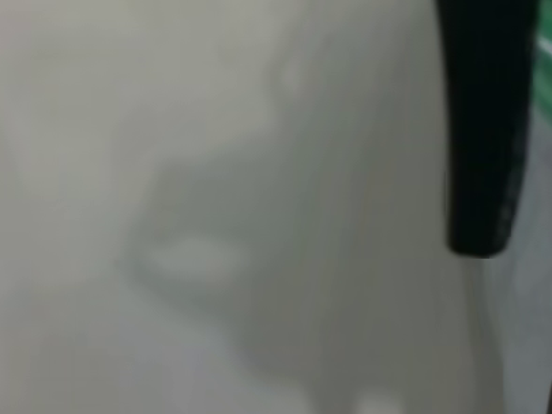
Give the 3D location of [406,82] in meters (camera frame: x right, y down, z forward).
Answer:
(0.047, -0.045, 0.299)

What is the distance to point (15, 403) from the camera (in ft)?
0.848

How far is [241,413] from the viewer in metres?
0.253

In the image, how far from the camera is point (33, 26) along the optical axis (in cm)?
31.7

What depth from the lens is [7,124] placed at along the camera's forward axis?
0.985 ft

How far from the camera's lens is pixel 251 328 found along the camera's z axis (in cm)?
26.4

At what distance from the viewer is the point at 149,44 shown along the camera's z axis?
0.312 metres

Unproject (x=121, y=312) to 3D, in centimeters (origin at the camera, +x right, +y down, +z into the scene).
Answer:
(-4.9, 3.4, 26.9)

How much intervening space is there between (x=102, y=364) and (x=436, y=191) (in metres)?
0.123

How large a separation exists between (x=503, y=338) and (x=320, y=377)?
5.9 centimetres

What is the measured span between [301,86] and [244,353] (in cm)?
10.0

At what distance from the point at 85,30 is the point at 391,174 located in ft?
0.414

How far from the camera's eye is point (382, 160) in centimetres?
28.7

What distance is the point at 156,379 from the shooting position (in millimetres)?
259

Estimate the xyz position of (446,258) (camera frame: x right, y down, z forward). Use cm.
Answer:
(5.5, 1.7, 27.0)

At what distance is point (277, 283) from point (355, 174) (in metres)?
0.047

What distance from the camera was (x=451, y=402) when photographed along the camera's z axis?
0.822 feet

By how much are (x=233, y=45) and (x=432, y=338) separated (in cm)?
13.0
